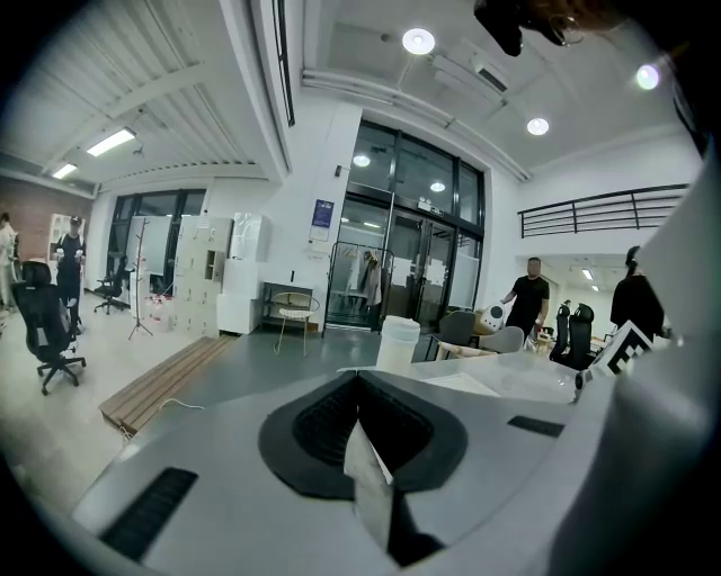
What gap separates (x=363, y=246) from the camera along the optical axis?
2.723 meters

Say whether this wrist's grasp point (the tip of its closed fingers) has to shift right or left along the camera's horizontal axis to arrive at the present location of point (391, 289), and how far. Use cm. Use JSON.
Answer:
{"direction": "right", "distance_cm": 66.4}

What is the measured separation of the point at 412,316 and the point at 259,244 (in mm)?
3059

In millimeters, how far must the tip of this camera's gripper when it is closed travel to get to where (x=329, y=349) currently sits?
2211

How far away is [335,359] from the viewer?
1936mm

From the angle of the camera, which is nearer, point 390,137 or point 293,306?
point 293,306

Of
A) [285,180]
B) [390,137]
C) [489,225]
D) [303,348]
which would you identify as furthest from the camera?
[489,225]

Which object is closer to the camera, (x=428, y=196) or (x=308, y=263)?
(x=308, y=263)

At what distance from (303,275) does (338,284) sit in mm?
630

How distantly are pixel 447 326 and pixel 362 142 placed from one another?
12.231 ft

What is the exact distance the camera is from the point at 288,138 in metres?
1.719

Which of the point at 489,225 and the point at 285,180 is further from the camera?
the point at 489,225

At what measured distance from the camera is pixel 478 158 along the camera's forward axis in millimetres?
3088

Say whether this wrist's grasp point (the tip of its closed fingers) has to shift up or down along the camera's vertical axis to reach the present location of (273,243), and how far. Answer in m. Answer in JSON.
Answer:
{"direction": "up", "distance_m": 0.770}

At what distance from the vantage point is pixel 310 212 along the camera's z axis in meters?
2.507

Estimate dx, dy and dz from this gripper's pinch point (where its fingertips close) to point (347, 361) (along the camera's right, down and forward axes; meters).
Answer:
(-0.116, 0.805, 1.810)

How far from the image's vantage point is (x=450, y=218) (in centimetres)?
329.7

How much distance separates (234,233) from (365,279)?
7.028 ft

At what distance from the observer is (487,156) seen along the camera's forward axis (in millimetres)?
3144

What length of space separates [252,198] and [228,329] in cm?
203.8

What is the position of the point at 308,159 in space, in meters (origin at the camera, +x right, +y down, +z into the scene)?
(-0.823, -2.220, 2.403)

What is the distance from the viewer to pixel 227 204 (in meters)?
2.195

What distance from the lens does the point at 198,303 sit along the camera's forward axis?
6.247ft

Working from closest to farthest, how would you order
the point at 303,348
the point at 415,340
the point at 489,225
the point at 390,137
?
the point at 415,340
the point at 303,348
the point at 390,137
the point at 489,225

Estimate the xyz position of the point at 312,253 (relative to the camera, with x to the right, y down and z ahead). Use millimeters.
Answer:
(-689, -564, 2573)

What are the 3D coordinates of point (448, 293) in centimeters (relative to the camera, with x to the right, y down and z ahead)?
(204.2, 7.7, 348.6)

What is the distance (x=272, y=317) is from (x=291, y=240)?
1.242m
